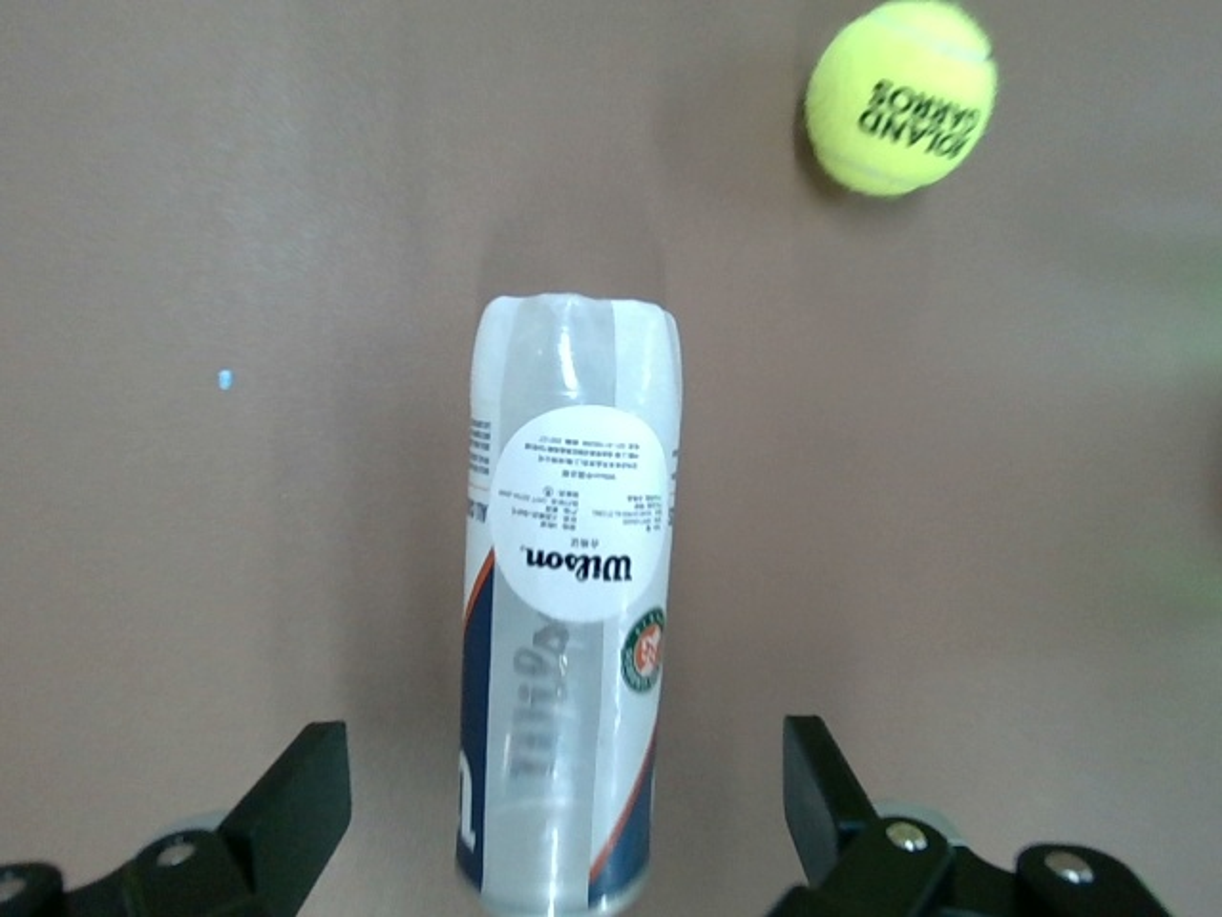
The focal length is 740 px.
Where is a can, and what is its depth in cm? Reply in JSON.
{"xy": [575, 373], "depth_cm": 23.2}
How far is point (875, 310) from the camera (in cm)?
33.1
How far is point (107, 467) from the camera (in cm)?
25.9
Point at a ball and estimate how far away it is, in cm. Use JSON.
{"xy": [902, 90], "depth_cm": 26.0}
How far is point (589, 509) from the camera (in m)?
0.235
